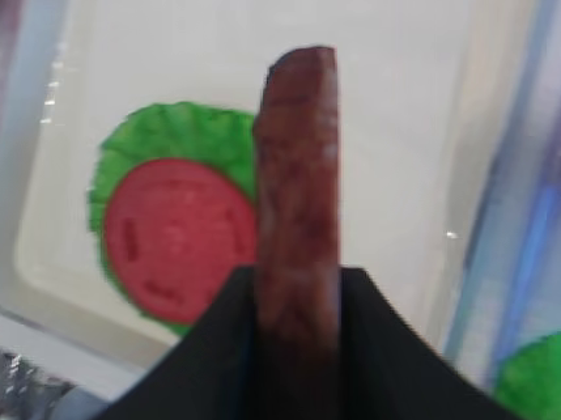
The reddish-brown meat patty at column 300, row 186: less than 60 millimetres from camera?
No
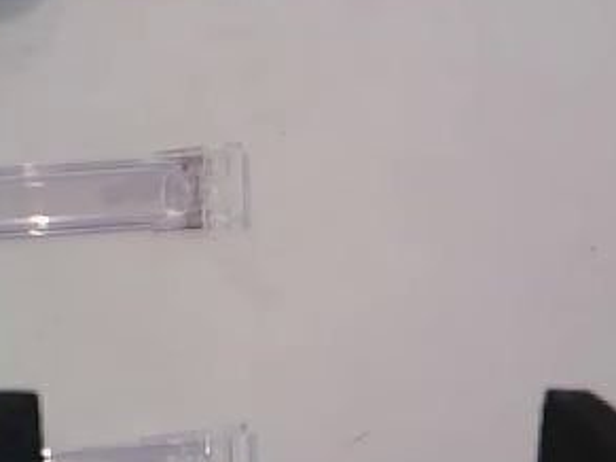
Point column 460, row 26: less than 890 millimetres from camera?
Yes
